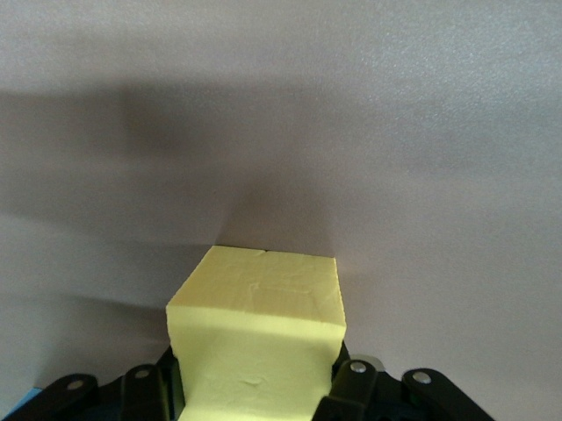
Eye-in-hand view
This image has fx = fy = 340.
The estimated depth of the yellow block at (259, 337) from the camera is 4 inches.
The picture puts the spot at pixel (526, 306) at a depth of 7 inches.
The distance from the camera to the spot at pixel (356, 68) is 6 inches.
The segment joining the spot at pixel (133, 381) and the spot at pixel (420, 135) has a length of 6 inches.
Of the spot at pixel (133, 381) and the spot at pixel (410, 338), the shallower in depth is the spot at pixel (133, 381).
From where the picture was taken, the spot at pixel (29, 82) is about 6 inches away.
